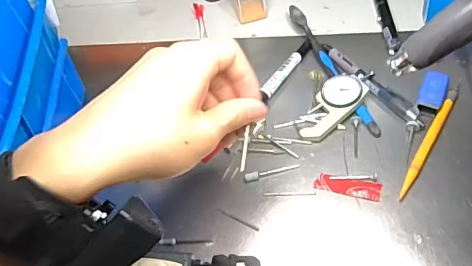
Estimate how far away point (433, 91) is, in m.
0.403
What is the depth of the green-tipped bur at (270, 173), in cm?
38.5
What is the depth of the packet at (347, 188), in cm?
37.5
